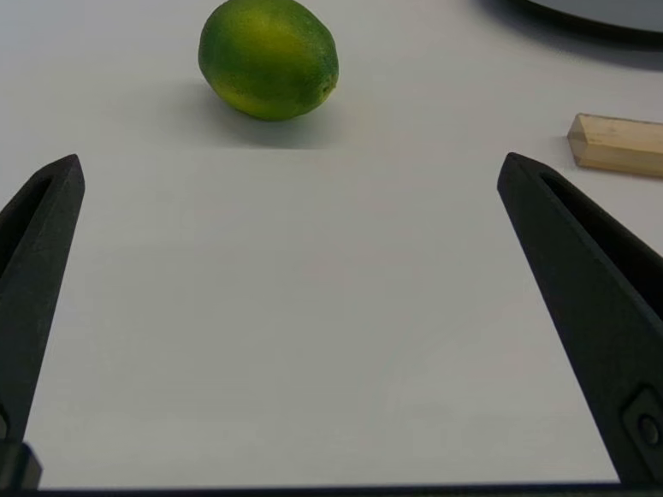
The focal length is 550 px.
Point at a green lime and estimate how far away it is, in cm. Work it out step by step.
Location: (267, 53)
Edge pixels: (213, 11), (322, 103)
Span in the image = sqrt((322 - 213)^2 + (103 - 11)^2) = 143 px
True span ≈ 7.6 cm
Distance = focal length * true span / span in the image = 550 * 7.6 / 143 = 29.2 cm
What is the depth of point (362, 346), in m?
0.207
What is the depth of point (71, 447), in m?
0.179
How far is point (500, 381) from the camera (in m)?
0.195
